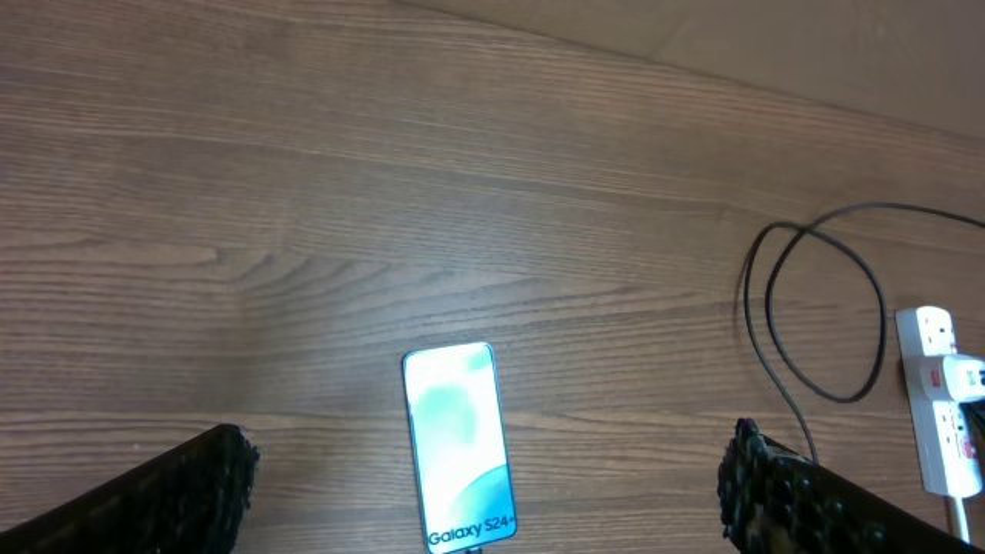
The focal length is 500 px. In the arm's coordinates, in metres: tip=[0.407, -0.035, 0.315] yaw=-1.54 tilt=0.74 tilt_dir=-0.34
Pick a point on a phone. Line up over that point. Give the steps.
Phone: pixel (450, 374)
Spot straight below the gripper: (363, 404)
Offset right in the picture ≈ 0.068 m
Offset up in the picture ≈ 0.024 m
Picture right, in the arm's axes = (cos(yaw), sin(yaw)) = (cos(-1.54), sin(-1.54)) = (0.031, -1.000)
Picture up, in the arm's axes = (-sin(yaw), cos(yaw)) = (1.000, 0.031)
Move = offset right * picture right + offset up * picture up = 0.068 * (0.031, -1.000) + 0.024 * (1.000, 0.031) = (0.026, -0.067) m
New position = tip + move = (0.407, -0.035) + (0.026, -0.067) = (0.433, -0.102) m
Distance to move = sqrt(0.026^2 + (-0.067)^2) = 0.072 m
Lined up to begin with (within 0.02 m)? 0.072 >= 0.02, so no
